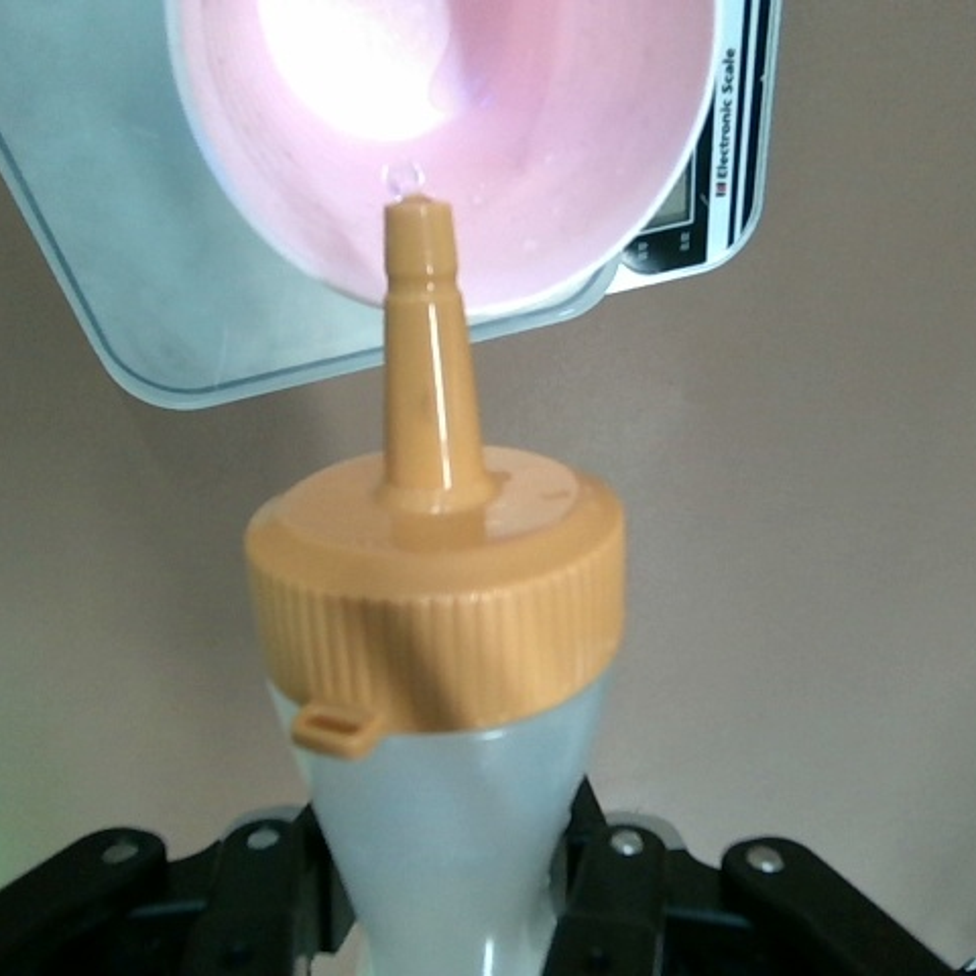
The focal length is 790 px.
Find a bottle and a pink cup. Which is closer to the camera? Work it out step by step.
Bottle: pixel (434, 574), depth ≈ 9.2 cm
Pink cup: pixel (547, 116), depth ≈ 15.8 cm
Comparison: 9.2 < 15.8
Closer to the camera: bottle
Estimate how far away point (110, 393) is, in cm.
24.9
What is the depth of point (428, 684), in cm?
9.3
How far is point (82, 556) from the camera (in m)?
0.28
